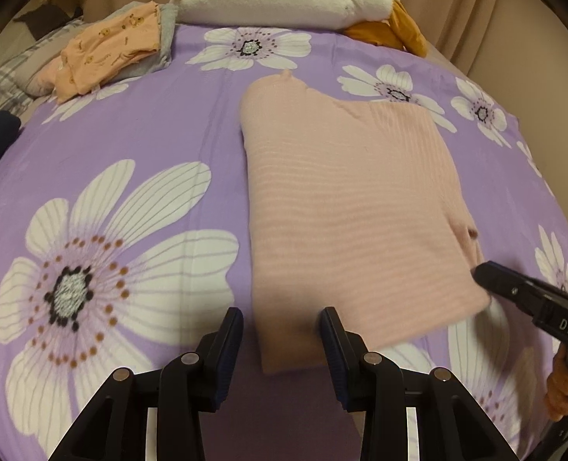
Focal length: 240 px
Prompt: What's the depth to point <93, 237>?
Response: Approximately 5.5 in.

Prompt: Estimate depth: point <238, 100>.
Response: Approximately 10.3 in.

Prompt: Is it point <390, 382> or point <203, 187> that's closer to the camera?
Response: Point <390, 382>.

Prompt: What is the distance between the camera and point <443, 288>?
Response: Approximately 5.1 in.

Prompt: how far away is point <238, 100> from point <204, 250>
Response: Approximately 8.3 in.

